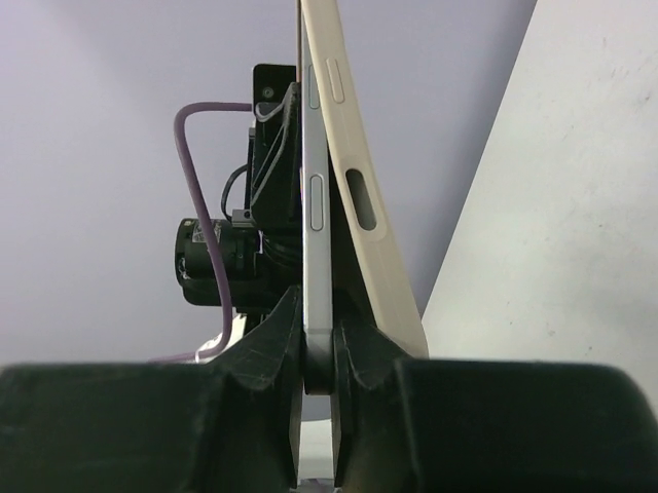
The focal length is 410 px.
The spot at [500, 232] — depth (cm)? The depth is 60.4 centimeters.
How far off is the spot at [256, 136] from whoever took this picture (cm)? I'd estimate 25.8 centimeters.
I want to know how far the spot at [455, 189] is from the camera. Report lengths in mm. Maybe 776 millimeters.
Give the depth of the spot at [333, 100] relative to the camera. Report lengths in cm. 12.5 centimeters or so.
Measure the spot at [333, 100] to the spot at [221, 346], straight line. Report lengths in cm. Close to 29.9 centimeters.
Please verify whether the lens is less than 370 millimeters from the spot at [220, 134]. No.
